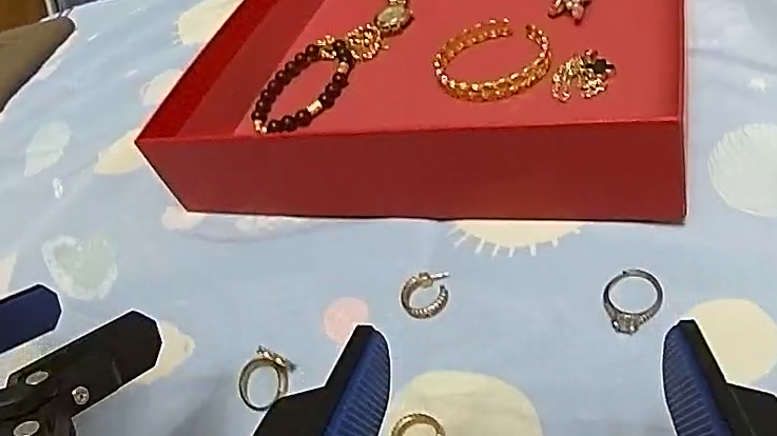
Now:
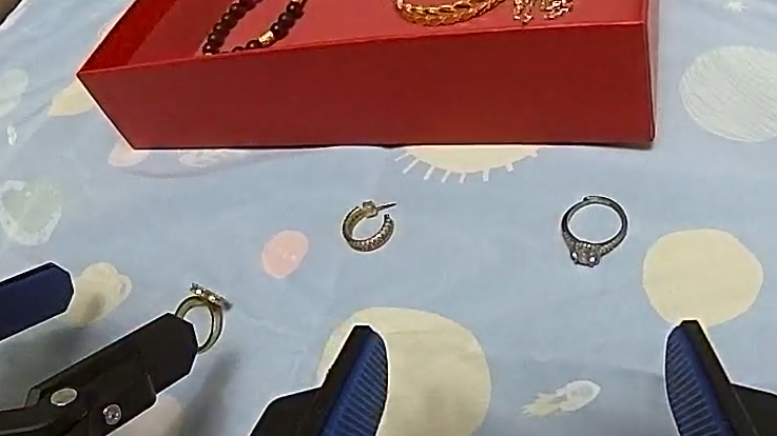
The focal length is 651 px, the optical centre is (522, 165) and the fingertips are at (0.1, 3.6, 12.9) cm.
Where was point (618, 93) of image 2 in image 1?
[652, 173]
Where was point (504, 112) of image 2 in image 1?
[547, 190]
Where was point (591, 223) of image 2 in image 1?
[629, 295]
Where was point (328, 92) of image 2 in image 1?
[380, 167]
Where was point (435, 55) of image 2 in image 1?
[482, 138]
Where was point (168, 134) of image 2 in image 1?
[223, 200]
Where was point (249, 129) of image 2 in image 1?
[304, 198]
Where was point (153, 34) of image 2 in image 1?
[204, 102]
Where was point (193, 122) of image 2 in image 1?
[248, 190]
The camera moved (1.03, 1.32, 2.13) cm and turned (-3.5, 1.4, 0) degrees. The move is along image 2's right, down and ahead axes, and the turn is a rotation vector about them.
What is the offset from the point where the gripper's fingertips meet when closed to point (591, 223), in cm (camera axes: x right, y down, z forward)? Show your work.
In image 1: (629, 295)
Lens distortion: too large to triangulate
Depth by eye ≈ 20.0 cm
Right of the camera = (x − centre x) × depth / focal length = (591 − 522) × 20.0 / 651 = 2.1 cm
Down from the camera = (y − centre y) × depth / focal length = (223 − 165) × 20.0 / 651 = 1.8 cm
Offset = (right, down, depth) − fingertips = (2.1, 1.8, 20.0) − (0.1, 3.6, 12.9) = (2.0, -1.8, 7.1) cm
If I closed now, would that point be between the fingertips? no
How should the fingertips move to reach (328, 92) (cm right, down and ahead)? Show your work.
In image 1: (380, 167)
Lens distortion: too large to triangulate
Depth by eye ≈ 21.7 cm
Right of the camera ≈ -6.7 cm
Down from the camera ≈ -2.5 cm
Offset = (right, down, depth) − fingertips = (-6.7, -2.5, 21.7) − (0.1, 3.6, 12.9) = (-6.8, -6.1, 8.8) cm
If I closed now, would that point be between the fingertips? no
